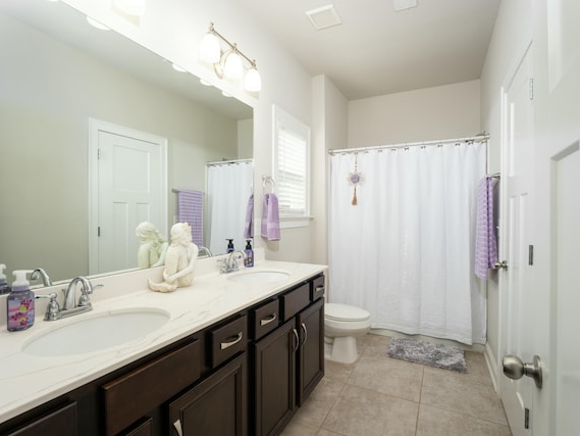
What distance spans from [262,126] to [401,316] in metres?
2.15

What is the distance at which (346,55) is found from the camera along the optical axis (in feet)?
8.90

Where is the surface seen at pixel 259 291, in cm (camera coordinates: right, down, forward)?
(-14, 34, 142)

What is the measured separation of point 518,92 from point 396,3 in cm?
105

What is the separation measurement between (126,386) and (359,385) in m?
1.78

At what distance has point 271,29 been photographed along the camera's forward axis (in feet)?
7.68

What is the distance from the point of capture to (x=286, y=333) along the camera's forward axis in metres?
1.56

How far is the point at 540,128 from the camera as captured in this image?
597 millimetres

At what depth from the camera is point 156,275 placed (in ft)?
4.81

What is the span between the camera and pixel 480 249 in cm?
218

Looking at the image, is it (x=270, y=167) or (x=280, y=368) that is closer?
(x=280, y=368)

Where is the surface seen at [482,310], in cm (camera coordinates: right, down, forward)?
(168, 81, 261)

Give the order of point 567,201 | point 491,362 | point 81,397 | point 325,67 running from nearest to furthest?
point 567,201 → point 81,397 → point 491,362 → point 325,67

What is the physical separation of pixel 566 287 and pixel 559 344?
10cm

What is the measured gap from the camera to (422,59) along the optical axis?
2.78 metres

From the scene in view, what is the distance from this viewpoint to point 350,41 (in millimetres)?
2494

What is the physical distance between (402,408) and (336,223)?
171 centimetres

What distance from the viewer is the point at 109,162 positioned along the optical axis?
1292mm

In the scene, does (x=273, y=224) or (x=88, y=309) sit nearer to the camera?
(x=88, y=309)

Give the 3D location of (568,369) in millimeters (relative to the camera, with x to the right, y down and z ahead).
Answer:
(431, 233, 463)

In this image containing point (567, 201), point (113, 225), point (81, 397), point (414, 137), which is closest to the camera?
point (567, 201)

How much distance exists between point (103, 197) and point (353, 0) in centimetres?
198

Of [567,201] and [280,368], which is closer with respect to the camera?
[567,201]
